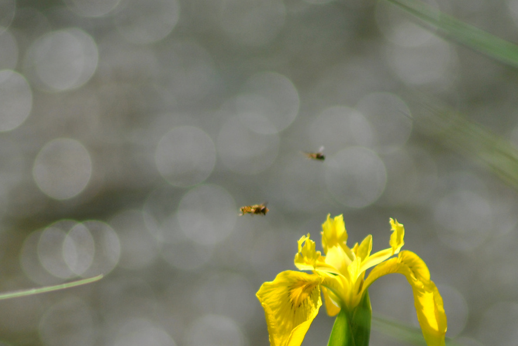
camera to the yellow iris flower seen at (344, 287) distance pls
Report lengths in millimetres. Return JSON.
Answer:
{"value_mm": 385}
